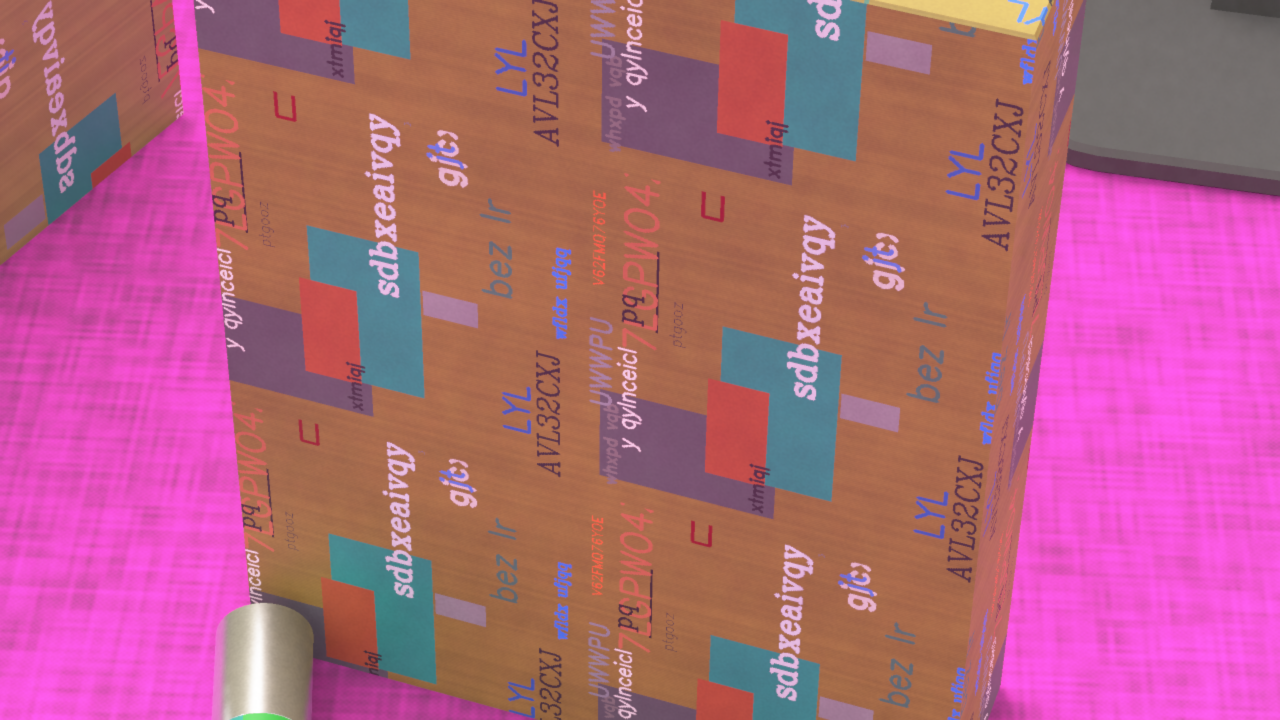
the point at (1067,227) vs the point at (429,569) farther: the point at (1067,227)
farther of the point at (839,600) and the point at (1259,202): the point at (1259,202)
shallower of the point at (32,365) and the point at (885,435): the point at (885,435)
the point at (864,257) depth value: 759 mm
